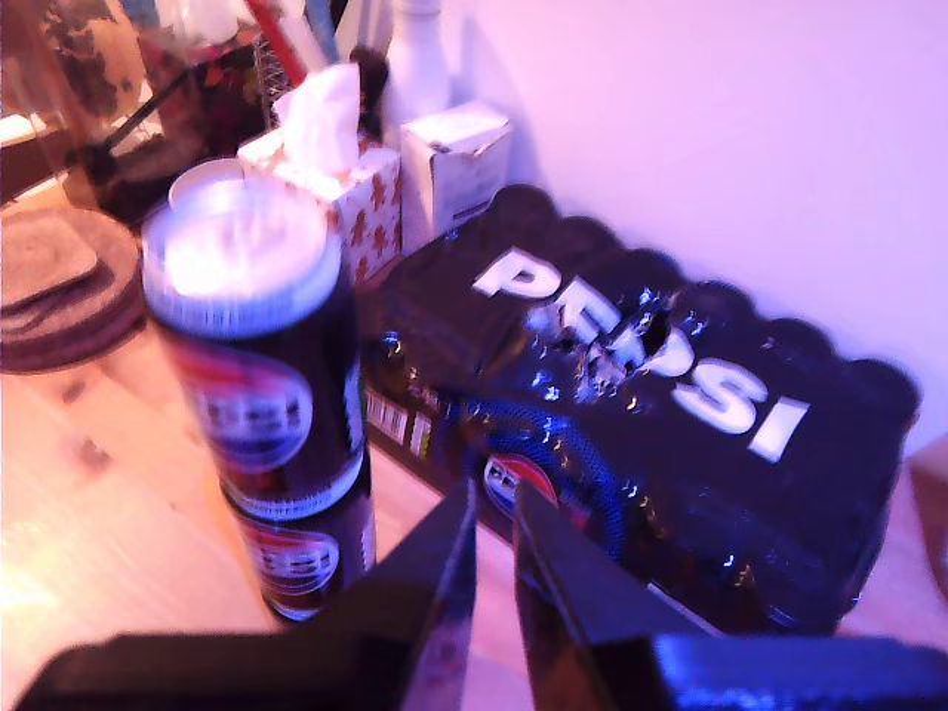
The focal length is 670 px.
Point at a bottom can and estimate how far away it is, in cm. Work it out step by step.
Position in the image: (307, 559)
Edge pixels: (250, 559), (373, 525)
Size in pixels = sqrt((373 - 250)^2 + (559 - 525)^2) = 128 px
Physical size: about 5.8 cm
Distance = focal length * physical size / size in pixels = 670 * 5.8 / 128 = 30.4 cm
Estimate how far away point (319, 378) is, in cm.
22.6
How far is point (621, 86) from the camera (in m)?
0.550
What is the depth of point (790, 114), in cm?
47.9
